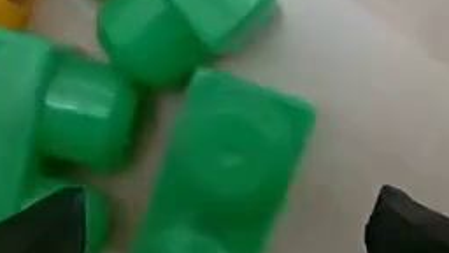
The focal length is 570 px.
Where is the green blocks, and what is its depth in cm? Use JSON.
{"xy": [202, 204], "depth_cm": 13.5}
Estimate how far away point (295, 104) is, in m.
0.135
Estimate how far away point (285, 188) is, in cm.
13.3
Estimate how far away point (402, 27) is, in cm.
15.2
